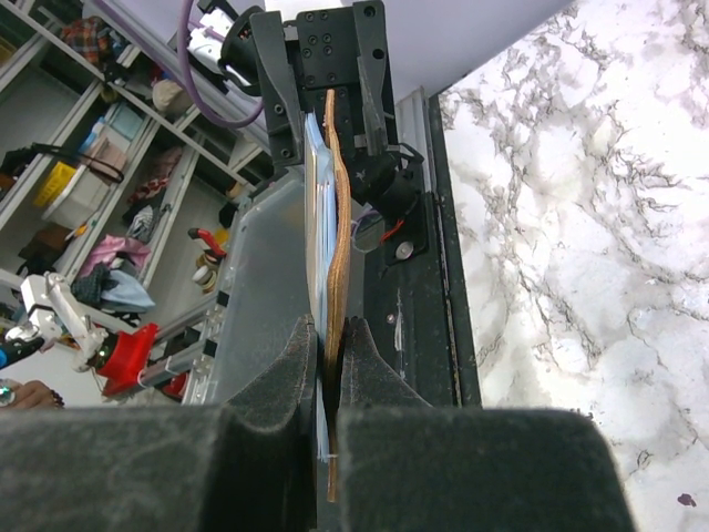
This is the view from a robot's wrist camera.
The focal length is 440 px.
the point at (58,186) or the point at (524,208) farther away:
the point at (58,186)
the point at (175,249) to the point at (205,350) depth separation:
1.72 metres
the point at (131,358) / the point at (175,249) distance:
1.68 metres
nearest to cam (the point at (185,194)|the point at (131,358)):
the point at (131,358)
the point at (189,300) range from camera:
2.51 metres
